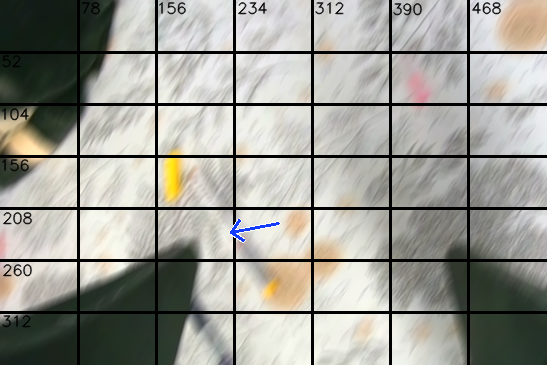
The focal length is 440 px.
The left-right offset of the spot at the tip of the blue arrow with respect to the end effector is 3.1in to the left.
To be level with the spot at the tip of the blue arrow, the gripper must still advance 5.7in.
